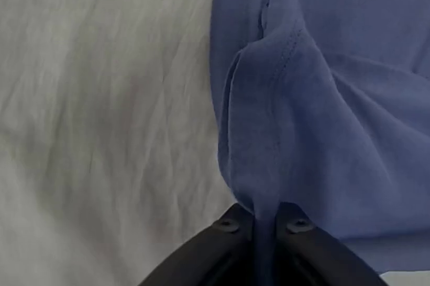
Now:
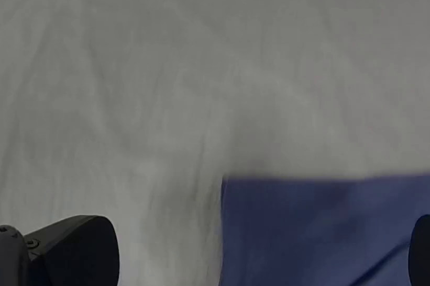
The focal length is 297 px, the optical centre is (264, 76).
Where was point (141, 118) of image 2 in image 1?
out of view
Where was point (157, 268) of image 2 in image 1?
[89, 104]
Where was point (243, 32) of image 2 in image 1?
out of view
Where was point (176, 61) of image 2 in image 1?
out of view
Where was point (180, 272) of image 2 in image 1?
[124, 112]
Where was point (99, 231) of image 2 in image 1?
on the gripper
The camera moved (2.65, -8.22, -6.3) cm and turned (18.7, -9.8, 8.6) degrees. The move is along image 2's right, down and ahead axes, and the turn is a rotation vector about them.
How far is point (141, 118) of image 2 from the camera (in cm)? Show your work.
In image 1: out of view, so can't triangulate
Depth ~ 28.1 cm
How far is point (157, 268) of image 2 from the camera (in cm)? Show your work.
In image 1: (89, 104)
Lens distortion: too large to triangulate
Depth ~ 18.9 cm
